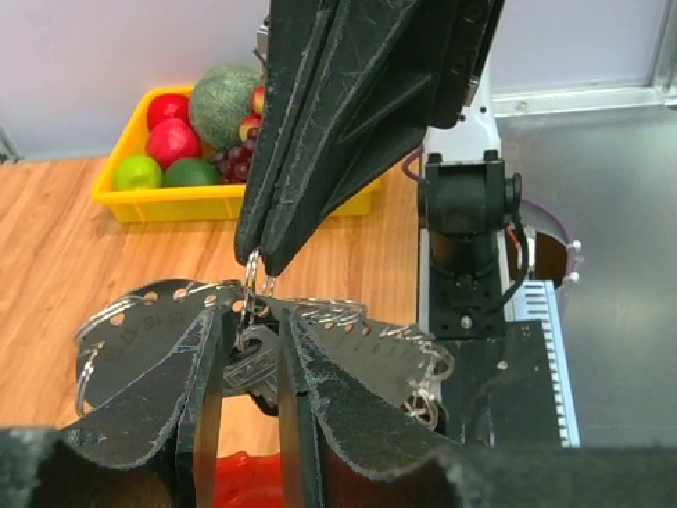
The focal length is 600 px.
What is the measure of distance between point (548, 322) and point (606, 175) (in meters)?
0.226

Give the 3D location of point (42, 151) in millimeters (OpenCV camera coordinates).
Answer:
(-528, -183, 1007)

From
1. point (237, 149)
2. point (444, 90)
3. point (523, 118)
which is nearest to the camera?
point (444, 90)

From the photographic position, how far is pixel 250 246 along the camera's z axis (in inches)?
6.53

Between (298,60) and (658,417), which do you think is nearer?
(298,60)

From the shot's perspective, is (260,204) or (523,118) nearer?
(260,204)

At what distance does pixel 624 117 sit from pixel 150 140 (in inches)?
24.01

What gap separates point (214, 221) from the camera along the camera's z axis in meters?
0.765

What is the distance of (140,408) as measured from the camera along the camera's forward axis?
0.083 m

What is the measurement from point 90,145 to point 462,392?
29.75 inches

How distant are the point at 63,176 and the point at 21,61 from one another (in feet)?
0.630

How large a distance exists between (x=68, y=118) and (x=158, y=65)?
0.205 metres

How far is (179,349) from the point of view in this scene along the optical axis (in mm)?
111

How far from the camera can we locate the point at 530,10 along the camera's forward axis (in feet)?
2.521

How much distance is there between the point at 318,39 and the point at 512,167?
0.640 m

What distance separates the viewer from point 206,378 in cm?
10.0

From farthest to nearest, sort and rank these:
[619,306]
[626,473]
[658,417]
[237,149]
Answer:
[237,149] → [619,306] → [658,417] → [626,473]

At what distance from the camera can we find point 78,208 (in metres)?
0.828

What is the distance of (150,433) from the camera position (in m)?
0.073

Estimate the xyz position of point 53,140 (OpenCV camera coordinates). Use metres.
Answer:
(-0.497, -0.198, 0.987)

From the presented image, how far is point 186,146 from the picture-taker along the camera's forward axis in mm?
791

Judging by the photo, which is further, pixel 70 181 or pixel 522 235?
pixel 70 181

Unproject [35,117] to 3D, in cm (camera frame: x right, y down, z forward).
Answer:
(-51.2, -23.2, 95.1)
